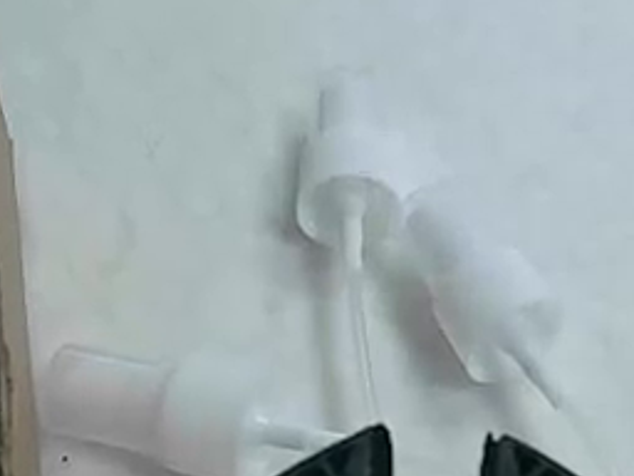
**Question:** what is distance of pixel x=194, y=397 to the camera
**Answer:** about 21.3 centimeters

**Question:** Could you work out the distance between pixel x=283, y=350 and pixel x=575, y=348?
**Answer:** about 6.5 centimeters

**Question:** the depth at pixel x=419, y=229?
**Answer:** about 25.1 centimeters

**Question:** camera to pixel x=283, y=350 distance pls
**Answer:** about 24.5 centimeters

